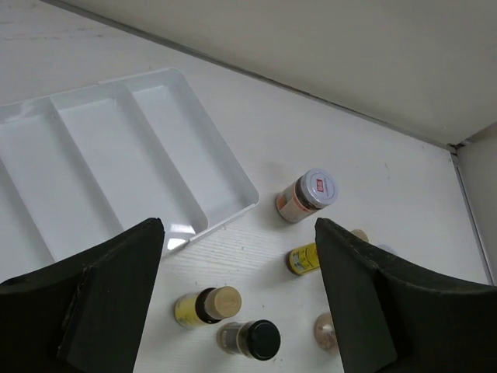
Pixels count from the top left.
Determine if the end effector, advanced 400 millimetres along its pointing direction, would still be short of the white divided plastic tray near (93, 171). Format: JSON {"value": false}
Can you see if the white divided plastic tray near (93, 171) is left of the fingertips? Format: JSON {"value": true}
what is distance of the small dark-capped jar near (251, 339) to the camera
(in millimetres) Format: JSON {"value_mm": 322}
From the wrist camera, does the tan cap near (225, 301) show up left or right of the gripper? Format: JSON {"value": "left"}
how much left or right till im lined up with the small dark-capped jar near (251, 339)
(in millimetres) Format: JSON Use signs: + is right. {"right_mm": 6}
